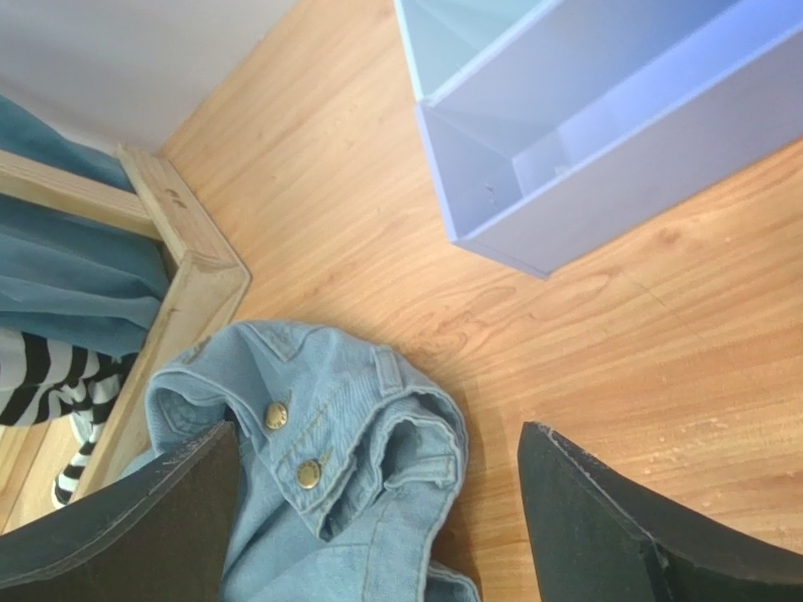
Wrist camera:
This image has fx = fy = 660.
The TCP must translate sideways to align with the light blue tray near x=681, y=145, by 11.3 cm to the right.
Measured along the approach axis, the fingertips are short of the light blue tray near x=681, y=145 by 13.4 cm.
